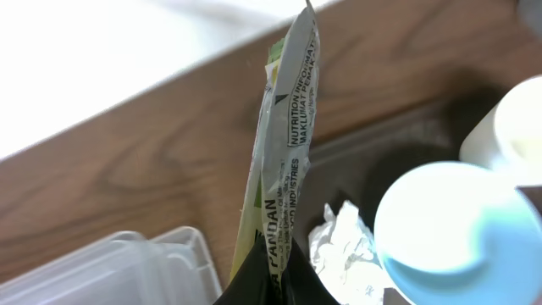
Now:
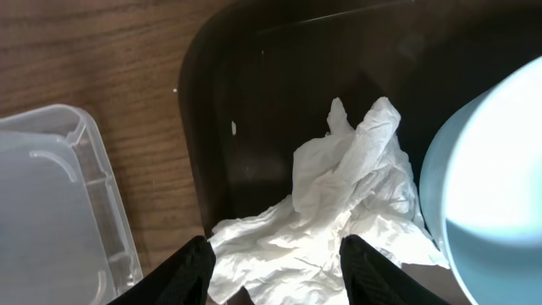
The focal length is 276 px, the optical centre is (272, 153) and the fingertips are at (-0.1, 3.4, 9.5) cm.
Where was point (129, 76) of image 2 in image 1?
[216, 206]
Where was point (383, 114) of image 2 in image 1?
[348, 210]
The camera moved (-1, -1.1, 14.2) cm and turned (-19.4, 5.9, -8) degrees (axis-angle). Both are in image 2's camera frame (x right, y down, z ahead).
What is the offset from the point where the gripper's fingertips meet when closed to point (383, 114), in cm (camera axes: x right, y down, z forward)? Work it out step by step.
In image 1: (348, 210)
Lens distortion: small
With the camera's turn undone = (348, 210) rotated by (19.4, -5.9, 8) degrees = (315, 123)
Parallax in x = 315 - 383 = -68 px
Pixels from centre = 315 - 272 = 43 px
Depth = (focal length × move right - pixels from centre × move ahead) / parallax = (276 × (-1) - 43 × 14.2) / (-68) = (-276 - 610.6) / (-68) = -886.6 / (-68) = 13.0 cm
Right of the camera = (x - centre x) × depth / focal length = (383 - 272) × 13.0 / 276 = 5.2 cm
Down from the camera = (y - centre y) × depth / focal length = (114 - 153) × 13.0 / 276 = -1.8 cm
Offset = (right, down, depth) - fingertips = (5.2, -1.8, 13.0) - (-0.1, 3.4, 9.5) = (5.3, -5.2, 3.5) cm
Would the fingertips close on that exact spot? no
